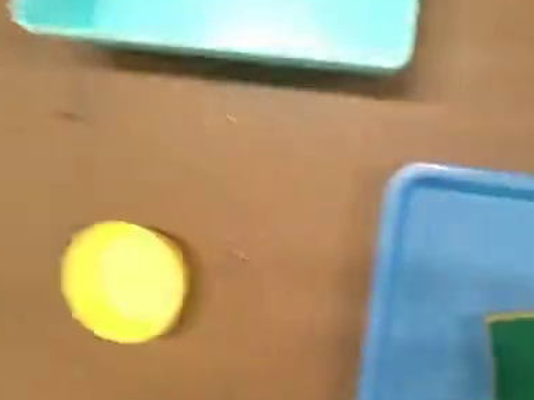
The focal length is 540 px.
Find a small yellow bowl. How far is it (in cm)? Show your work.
Location: (123, 273)
Opposite edges: (61, 265), (183, 299)
Size in pixels = sqrt((183 - 61)^2 + (299 - 265)^2) = 127 px
Actual size: about 12.2 cm
Distance from the camera = focal length * actual size / size in pixels = 540 * 12.2 / 127 = 51.9 cm
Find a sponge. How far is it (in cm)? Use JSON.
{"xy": [526, 339], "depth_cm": 50.3}
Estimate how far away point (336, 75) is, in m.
0.504
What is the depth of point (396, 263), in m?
0.518
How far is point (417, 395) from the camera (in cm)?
54.7
